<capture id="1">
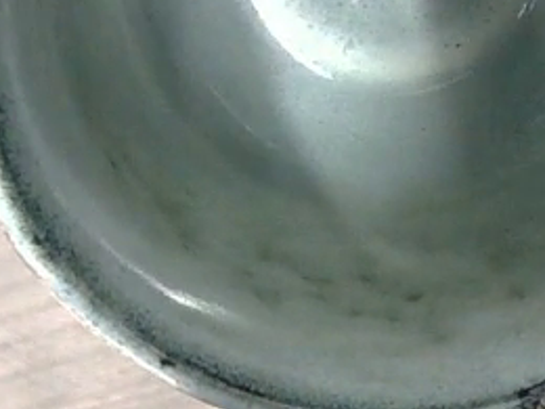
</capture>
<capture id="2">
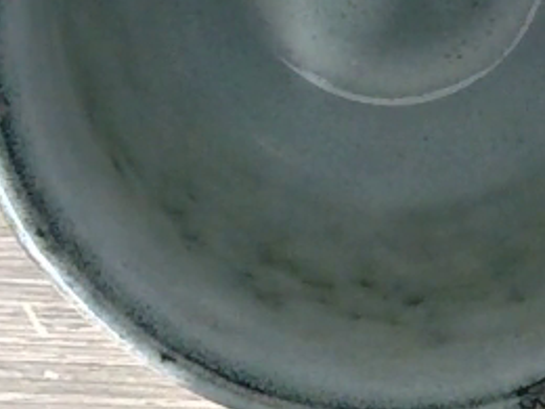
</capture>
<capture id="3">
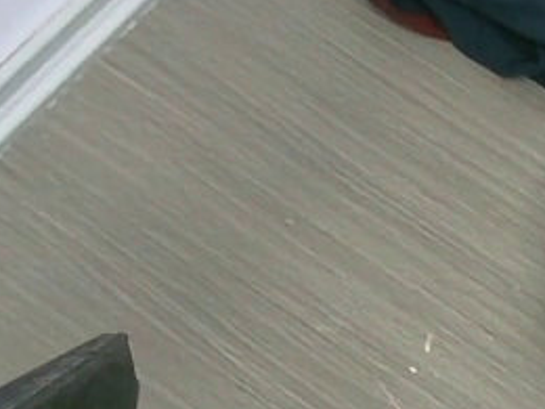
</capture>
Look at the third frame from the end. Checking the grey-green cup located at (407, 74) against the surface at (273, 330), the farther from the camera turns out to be the grey-green cup located at (407, 74).
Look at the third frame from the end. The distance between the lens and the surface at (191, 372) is 0.088 m.
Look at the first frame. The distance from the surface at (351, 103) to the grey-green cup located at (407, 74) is 0.010 m.
